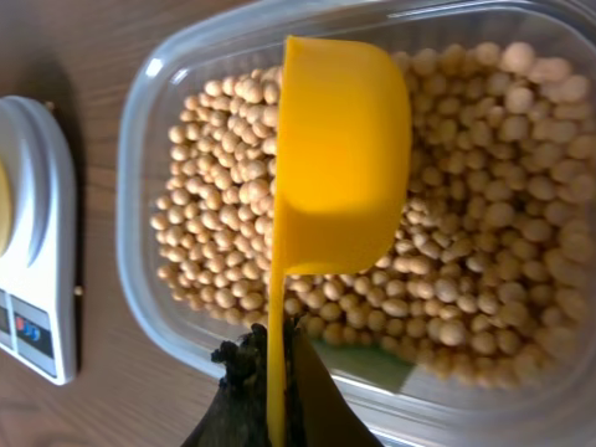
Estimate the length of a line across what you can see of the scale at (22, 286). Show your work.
Physical span: about 21.9 cm
Opposite edges: (14, 95), (32, 368)
Apparent span = sqrt((32 - 14)^2 + (368 - 95)^2) = 274 px
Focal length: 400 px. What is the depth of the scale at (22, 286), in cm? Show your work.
Distance = focal length * physical span / apparent span = 400 * 21.9 / 274 = 32.0 cm
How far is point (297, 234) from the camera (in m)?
0.098
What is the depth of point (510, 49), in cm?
10.0
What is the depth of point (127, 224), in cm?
15.8
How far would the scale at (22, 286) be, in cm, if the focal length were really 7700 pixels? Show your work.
Distance = focal length * physical span / apparent span = 7700 * 21.9 / 274 = 615.4 cm
